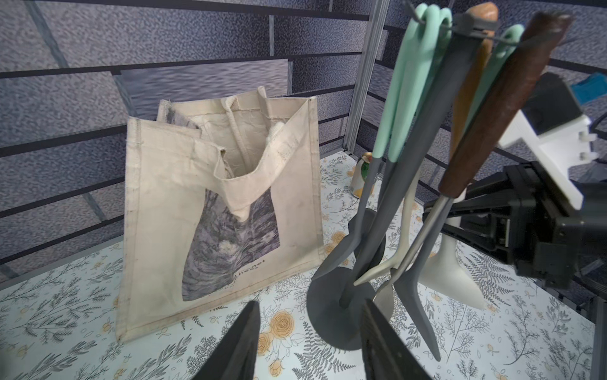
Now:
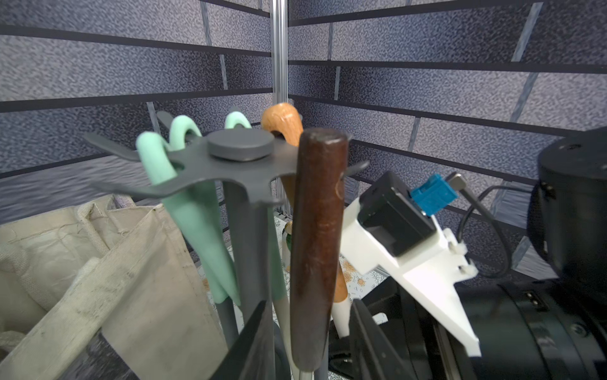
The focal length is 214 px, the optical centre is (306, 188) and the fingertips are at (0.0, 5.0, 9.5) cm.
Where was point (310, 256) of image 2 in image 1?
[505, 102]
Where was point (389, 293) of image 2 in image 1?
[500, 178]
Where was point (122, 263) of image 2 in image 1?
[293, 131]
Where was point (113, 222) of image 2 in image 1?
[268, 108]
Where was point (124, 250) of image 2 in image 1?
[294, 123]
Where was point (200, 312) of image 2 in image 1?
[311, 193]
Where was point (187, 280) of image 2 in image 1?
[310, 165]
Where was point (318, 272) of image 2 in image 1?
[505, 116]
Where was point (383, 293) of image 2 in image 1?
[494, 179]
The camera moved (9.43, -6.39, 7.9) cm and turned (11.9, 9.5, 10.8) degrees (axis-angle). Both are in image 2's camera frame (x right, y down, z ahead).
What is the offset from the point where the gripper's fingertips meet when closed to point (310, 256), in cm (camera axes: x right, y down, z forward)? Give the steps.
Same point in image 1: (505, 102)
Lens distortion: small, but non-square pixels can throw off triangulation
Depth by eye ~ 8.3 cm
Right of the camera ~ 0.1 cm
Down from the camera ~ 2.5 cm
Offset = (right, down, depth) - fingertips = (0.1, 2.5, 8.3) - (0.0, 5.0, 9.5) = (0.1, -2.5, -1.2) cm
Between the fingers? no
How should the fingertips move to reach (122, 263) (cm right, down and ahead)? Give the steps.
Same point in image 1: (293, 131)
Lens distortion: small
Without the rotation = (293, 131) rotated by (-11.9, -9.5, -10.8) degrees = (251, 182)
Shift in x = 251 - 122 = 129 px
Pixels from centre = 251 - 306 = -55 px
Depth = (focal length * move right - pixels from centre * move ahead) / shift = (214 * 9.43 - (-55) * 7.9) / 129 = (2018.02 - (-434.5)) / 129 = 2452.52 / 129 = 19.0 cm
Right of the camera ~ -16.5 cm
Down from the camera ~ 6.3 cm
Offset = (right, down, depth) - fingertips = (-16.5, 6.3, 19.0) - (0.0, 5.0, 9.5) = (-16.5, 1.3, 9.5) cm
Between the fingers? no
